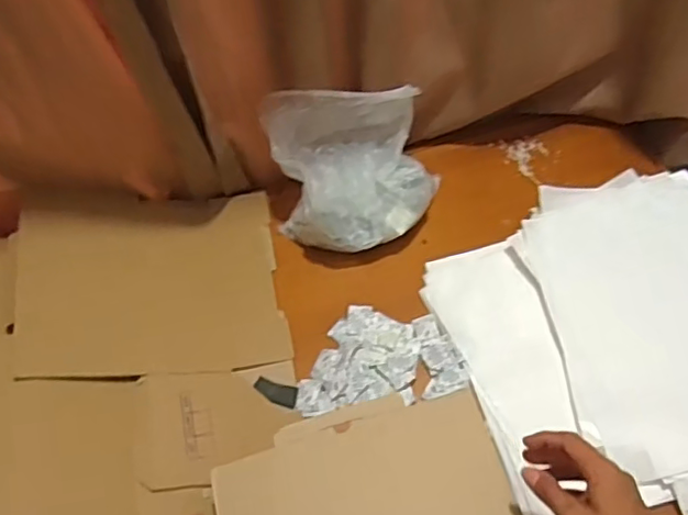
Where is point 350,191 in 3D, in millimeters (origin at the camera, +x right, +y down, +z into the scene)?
(9, -80, 815)

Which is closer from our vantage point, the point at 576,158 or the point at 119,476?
the point at 119,476

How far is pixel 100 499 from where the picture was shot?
0.668 metres

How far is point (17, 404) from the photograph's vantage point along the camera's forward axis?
2.267 ft

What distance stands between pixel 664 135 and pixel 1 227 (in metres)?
0.916

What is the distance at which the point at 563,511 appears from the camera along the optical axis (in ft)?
1.595

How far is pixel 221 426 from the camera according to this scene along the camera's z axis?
0.738 metres

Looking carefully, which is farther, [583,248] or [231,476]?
[583,248]

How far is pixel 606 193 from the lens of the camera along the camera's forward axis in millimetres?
872

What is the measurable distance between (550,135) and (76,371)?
71.8 cm

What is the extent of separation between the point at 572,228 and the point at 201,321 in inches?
19.36

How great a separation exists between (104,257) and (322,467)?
1.307 ft

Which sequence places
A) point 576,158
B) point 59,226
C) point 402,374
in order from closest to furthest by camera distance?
point 402,374 < point 59,226 < point 576,158

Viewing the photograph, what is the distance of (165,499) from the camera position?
68.3 cm

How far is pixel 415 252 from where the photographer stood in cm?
86.9

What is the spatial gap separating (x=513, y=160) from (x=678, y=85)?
0.230 meters

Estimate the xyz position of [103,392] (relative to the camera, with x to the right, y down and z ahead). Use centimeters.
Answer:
(-27.1, 15.5, 73.1)

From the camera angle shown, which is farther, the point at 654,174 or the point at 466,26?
the point at 654,174

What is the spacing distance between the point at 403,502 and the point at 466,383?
0.557 feet

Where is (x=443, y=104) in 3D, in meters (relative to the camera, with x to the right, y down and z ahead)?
(0.138, -0.207, 0.902)

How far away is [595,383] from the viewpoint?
726 mm

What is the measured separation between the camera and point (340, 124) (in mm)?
854

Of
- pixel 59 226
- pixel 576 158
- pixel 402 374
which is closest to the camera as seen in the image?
pixel 402 374
